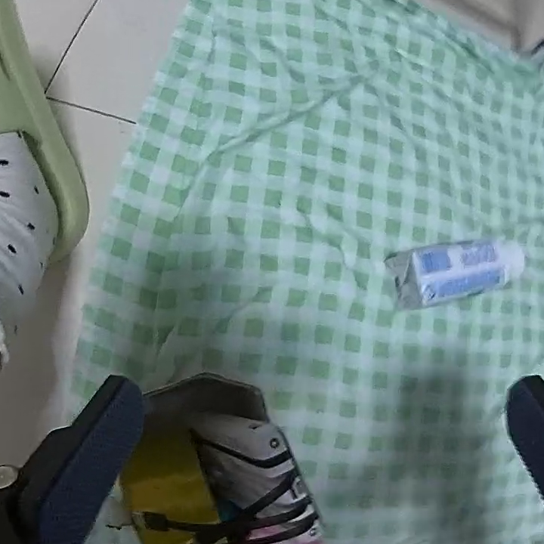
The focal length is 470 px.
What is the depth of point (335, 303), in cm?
37.2
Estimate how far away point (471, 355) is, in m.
0.412
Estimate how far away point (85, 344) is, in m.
0.296
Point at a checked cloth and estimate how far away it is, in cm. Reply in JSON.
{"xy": [326, 159], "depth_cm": 39.7}
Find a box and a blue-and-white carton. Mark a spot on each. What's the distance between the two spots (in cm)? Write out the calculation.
Box: pixel (205, 501), depth ≈ 21.0 cm
Blue-and-white carton: pixel (452, 272), depth ≈ 36.7 cm
Difference in the image plane ≈ 20.0 cm
Depth difference = 36.7 - 21.0 = 15.7 cm
Straight-line distance = √(difference in the image plane² + depth difference²) = √(20.0² + 15.7²) = 25.4 cm
